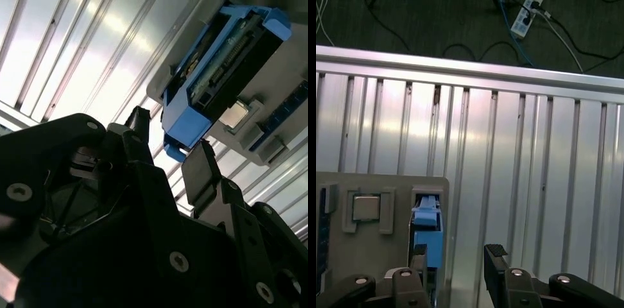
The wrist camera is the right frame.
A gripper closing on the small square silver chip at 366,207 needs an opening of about thirty-two millimetres.
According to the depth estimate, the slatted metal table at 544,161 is three hundred sixty millimetres from the camera.
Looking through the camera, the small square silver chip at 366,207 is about three hundred twenty-six millimetres away.
